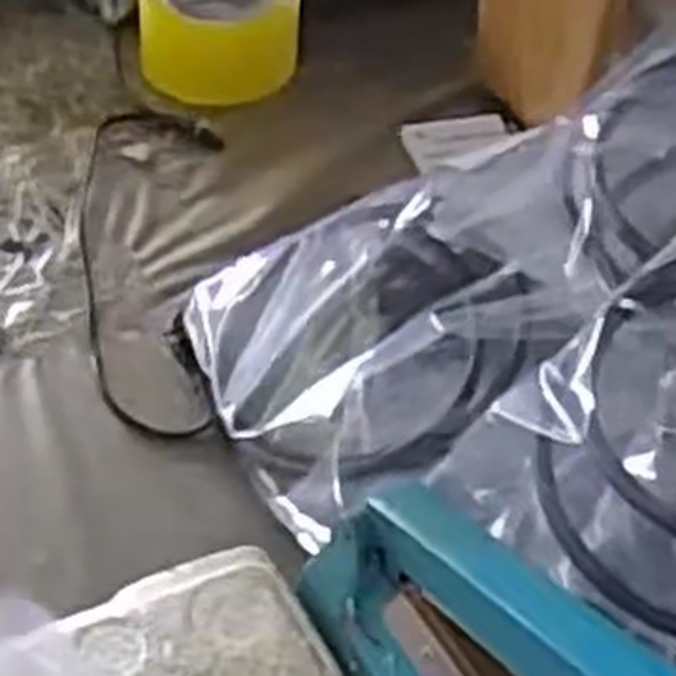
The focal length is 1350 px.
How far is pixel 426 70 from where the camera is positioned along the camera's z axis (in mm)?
1016

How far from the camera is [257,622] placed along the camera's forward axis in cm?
60.2

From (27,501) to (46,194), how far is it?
27.1 cm

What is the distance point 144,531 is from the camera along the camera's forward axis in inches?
28.18

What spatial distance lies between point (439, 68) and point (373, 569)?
1.695ft

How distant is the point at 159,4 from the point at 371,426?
410mm

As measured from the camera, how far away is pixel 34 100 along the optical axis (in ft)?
3.273

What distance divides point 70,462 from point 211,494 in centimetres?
8.4

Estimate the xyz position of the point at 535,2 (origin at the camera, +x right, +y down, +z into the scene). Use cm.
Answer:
(13.4, -22.7, 95.1)

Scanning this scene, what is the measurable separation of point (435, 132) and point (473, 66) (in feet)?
0.197

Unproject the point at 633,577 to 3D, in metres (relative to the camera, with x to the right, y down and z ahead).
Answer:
(0.122, 0.099, 0.562)

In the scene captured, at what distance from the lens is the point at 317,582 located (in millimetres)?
623

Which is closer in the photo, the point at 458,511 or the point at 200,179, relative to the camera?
the point at 458,511

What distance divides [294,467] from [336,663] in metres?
0.139

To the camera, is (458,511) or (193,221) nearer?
(458,511)

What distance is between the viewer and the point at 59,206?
91.4cm

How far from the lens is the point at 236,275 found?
84.0cm

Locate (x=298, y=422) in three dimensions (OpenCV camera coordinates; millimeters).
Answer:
(-21, 46, 725)

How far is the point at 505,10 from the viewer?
3.231 ft

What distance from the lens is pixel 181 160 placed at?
96.3cm
